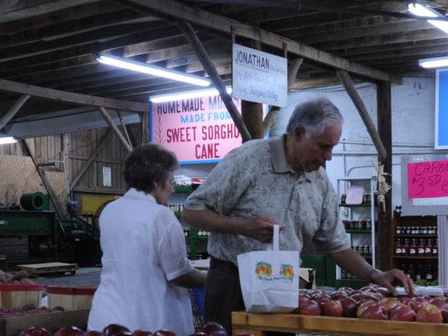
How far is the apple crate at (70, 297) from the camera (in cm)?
476.2
